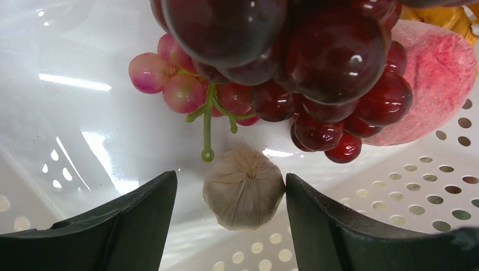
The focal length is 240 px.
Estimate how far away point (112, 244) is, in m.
0.074
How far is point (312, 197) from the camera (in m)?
0.100
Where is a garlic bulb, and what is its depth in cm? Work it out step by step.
Location: (244, 192)
Edges: (216, 220), (269, 160)
Span in the image = sqrt((269 - 216)^2 + (220 - 160)^2) = 80 px
True span ≈ 4.4 cm
Distance = focal length * true span / span in the image = 240 * 4.4 / 80 = 13.2 cm
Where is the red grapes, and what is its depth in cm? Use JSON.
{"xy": [317, 68], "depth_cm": 5.2}
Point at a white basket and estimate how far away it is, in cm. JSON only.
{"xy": [447, 194], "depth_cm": 15.9}
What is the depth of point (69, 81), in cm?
13.0
